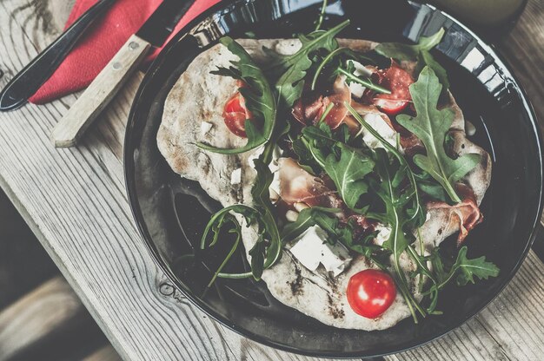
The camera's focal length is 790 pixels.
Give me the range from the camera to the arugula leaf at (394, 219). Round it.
49 cm

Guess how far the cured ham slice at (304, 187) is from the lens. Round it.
51 cm

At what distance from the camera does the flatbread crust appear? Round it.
52 cm

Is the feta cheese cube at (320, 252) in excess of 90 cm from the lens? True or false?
False

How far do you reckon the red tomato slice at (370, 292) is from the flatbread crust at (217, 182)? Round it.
12 cm

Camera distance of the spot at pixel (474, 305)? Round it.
50 cm

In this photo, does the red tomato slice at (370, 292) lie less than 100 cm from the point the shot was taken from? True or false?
True

